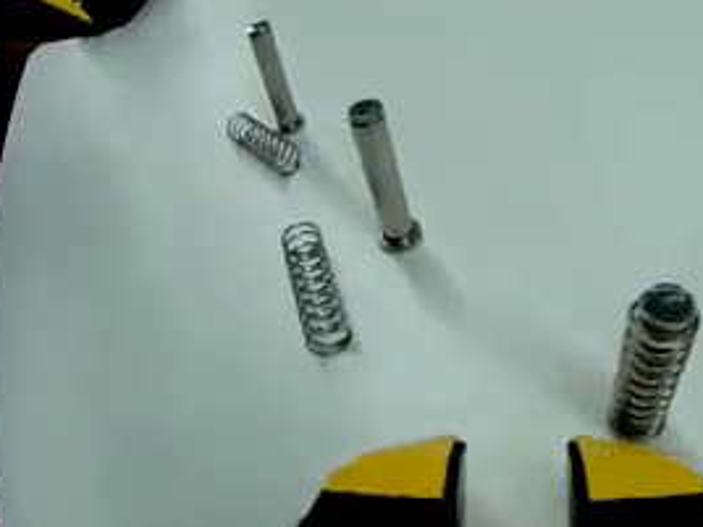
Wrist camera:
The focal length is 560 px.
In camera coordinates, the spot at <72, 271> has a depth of 0.247 metres.
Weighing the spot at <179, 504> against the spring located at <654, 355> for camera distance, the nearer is the spring located at <654, 355>.
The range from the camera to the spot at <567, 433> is 0.141 metres.
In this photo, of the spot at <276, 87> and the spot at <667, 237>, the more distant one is the spot at <276, 87>.
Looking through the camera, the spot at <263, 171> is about 0.257 metres away.
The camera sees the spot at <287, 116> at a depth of 0.268 metres.
